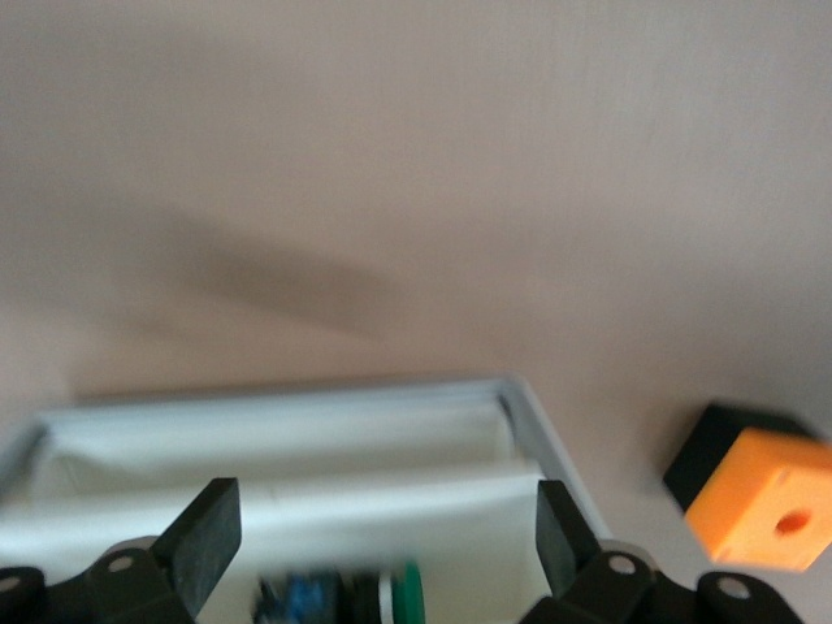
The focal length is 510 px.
up or down in the cam view to aim at the orange box near (761, 512) Answer: down
How far should I advance the hand so its fingertips are level with the orange box near (761, 512)? Answer: 12.4cm
Would the gripper have to move left or right to meet the orange box near (761, 512)? Answer: right
